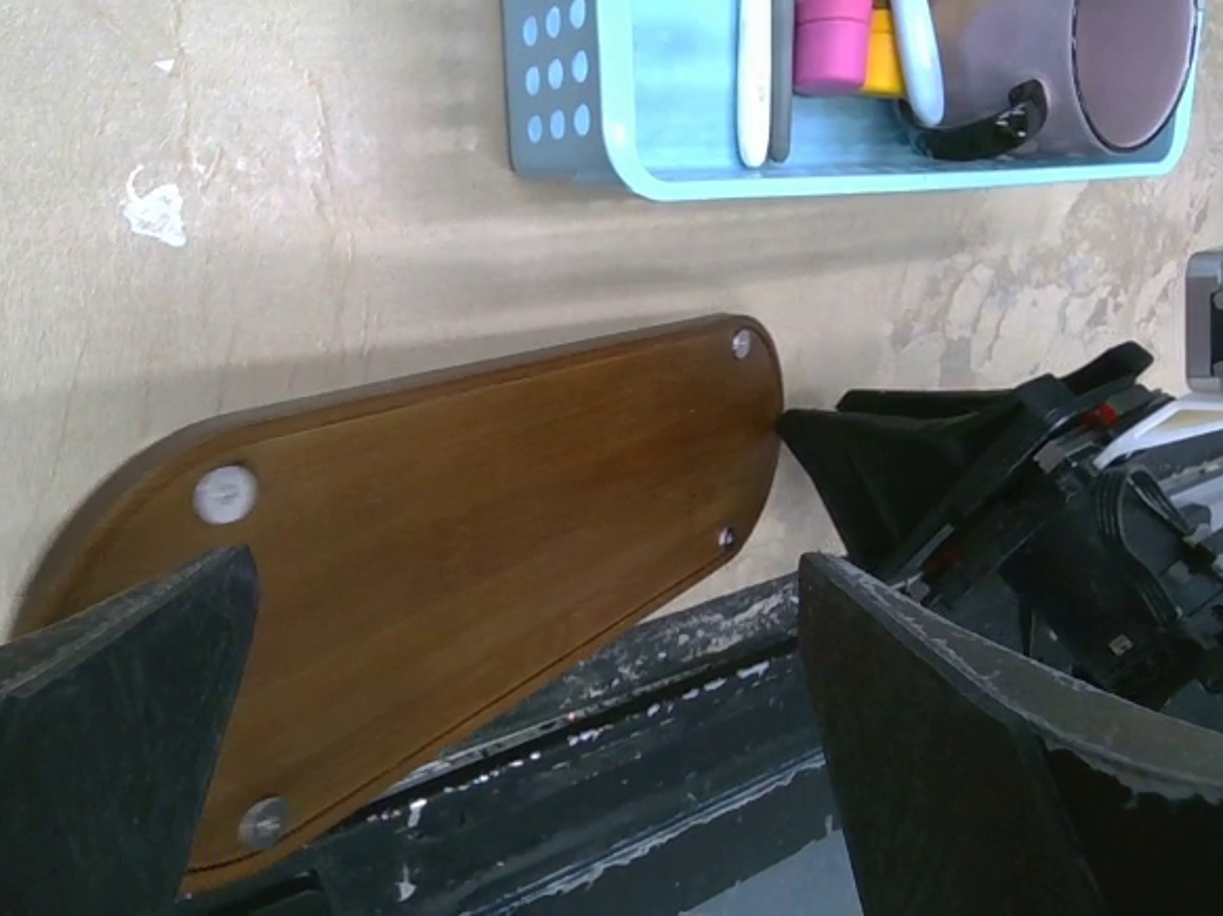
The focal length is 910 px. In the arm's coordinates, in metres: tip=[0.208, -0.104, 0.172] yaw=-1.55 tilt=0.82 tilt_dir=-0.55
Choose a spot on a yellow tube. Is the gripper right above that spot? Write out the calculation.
Yellow tube: pixel (885, 55)
Where the gripper would land: (305, 428)
Error right in the picture: about 0.231 m
Error up in the picture: about 0.130 m
Picture right, in the arm's axes = (cos(yaw), sin(yaw)) = (cos(-1.55), sin(-1.55)) = (0.021, -1.000)
Picture up, in the arm's axes = (-sin(yaw), cos(yaw)) = (1.000, 0.021)
Move = error right * picture right + error up * picture up = 0.231 * (0.021, -1.000) + 0.130 * (1.000, 0.021) = (0.135, -0.228) m
Target = tip + move = (0.208, -0.104) + (0.135, -0.228) = (0.343, -0.332) m
Length of the move = sqrt(0.135^2 + (-0.228)^2) = 0.265 m
Lined up (within 0.02 m)? 0.265 >= 0.02, so no
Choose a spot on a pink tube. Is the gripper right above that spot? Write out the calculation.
Pink tube: pixel (835, 24)
Where the gripper would land: (305, 428)
Error right in the picture: about 0.201 m
Error up in the picture: about 0.138 m
Picture right, in the arm's axes = (cos(yaw), sin(yaw)) = (cos(-1.55), sin(-1.55)) = (0.021, -1.000)
Picture up, in the arm's axes = (-sin(yaw), cos(yaw)) = (1.000, 0.021)
Move = error right * picture right + error up * picture up = 0.201 * (0.021, -1.000) + 0.138 * (1.000, 0.021) = (0.142, -0.198) m
Target = tip + move = (0.208, -0.104) + (0.142, -0.198) = (0.350, -0.302) m
Length of the move = sqrt(0.142^2 + (-0.198)^2) = 0.244 m
Lined up (within 0.02 m)? 0.244 >= 0.02, so no
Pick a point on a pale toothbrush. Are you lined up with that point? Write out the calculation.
Pale toothbrush: pixel (751, 55)
Where the gripper would land: (305, 428)
Error right in the picture: about 0.177 m
Error up in the picture: about 0.126 m
Picture right, in the arm's axes = (cos(yaw), sin(yaw)) = (cos(-1.55), sin(-1.55)) = (0.021, -1.000)
Picture up, in the arm's axes = (-sin(yaw), cos(yaw)) = (1.000, 0.021)
Move = error right * picture right + error up * picture up = 0.177 * (0.021, -1.000) + 0.126 * (1.000, 0.021) = (0.130, -0.174) m
Target = tip + move = (0.208, -0.104) + (0.130, -0.174) = (0.338, -0.278) m
Length of the move = sqrt(0.130^2 + (-0.174)^2) = 0.217 m
Lined up (within 0.02 m)? 0.217 >= 0.02, so no
